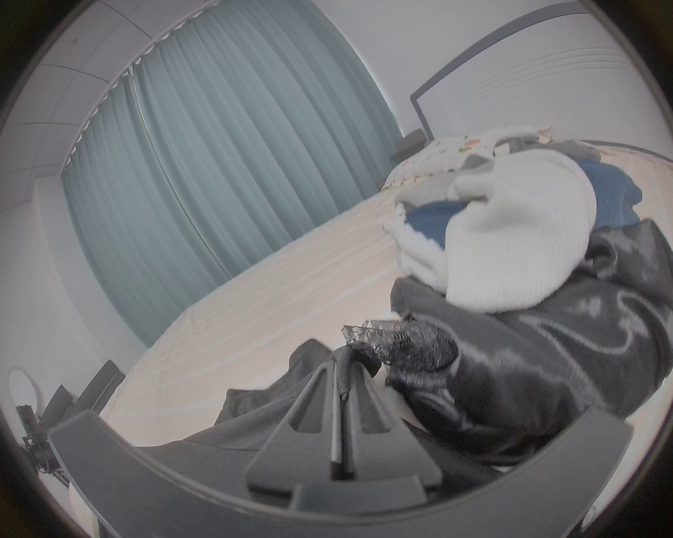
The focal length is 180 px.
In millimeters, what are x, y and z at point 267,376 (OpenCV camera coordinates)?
(-80, 125, 184)

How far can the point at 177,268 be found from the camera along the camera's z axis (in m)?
1.241

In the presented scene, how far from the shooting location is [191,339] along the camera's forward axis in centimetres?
43.3

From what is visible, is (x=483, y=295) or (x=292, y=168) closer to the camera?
(x=483, y=295)

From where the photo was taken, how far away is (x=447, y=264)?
0.336 ft

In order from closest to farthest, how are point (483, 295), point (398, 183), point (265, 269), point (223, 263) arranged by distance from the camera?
point (483, 295), point (265, 269), point (398, 183), point (223, 263)

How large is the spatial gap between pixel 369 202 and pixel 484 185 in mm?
720

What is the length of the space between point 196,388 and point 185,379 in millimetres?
76

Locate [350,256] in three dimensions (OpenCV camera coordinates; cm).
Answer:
(2.9, -2.6, 37.6)

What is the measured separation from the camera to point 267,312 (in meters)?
0.340

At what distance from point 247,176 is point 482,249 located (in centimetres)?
141.3

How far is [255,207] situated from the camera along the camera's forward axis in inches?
47.66

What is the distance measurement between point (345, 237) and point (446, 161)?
1.326 feet

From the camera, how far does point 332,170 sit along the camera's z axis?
1.213 meters

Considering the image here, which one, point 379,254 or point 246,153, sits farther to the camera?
point 246,153

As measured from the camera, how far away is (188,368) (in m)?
0.284

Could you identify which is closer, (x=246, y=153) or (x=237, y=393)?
(x=237, y=393)

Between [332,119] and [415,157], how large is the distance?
760 mm

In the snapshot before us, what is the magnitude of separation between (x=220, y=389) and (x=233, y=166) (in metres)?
1.380

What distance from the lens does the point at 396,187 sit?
0.783 metres

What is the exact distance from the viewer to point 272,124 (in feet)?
3.368

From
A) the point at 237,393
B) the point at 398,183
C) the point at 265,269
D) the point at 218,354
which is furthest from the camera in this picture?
the point at 398,183

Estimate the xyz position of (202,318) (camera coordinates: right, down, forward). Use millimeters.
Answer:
(-506, 188, 574)
